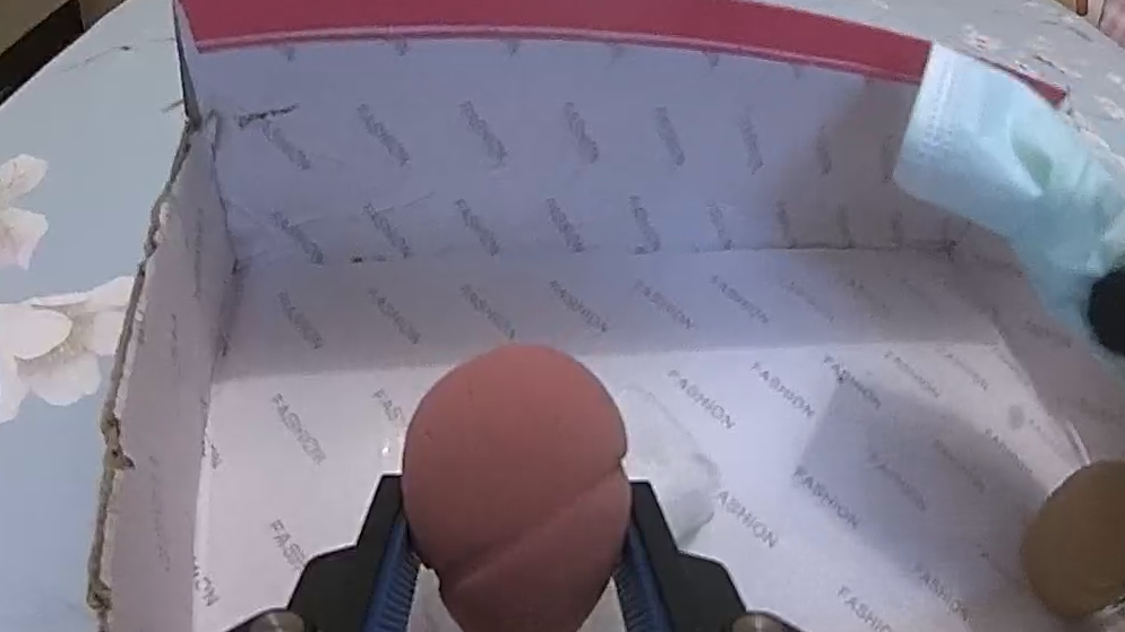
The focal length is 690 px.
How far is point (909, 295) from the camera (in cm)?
22.4
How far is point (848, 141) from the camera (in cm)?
19.4
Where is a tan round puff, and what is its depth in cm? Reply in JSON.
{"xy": [1088, 533], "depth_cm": 13.0}
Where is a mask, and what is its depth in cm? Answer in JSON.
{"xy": [1003, 176], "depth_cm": 12.0}
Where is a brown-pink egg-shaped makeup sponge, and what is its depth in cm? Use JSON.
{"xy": [516, 487], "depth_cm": 9.6}
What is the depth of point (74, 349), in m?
0.174
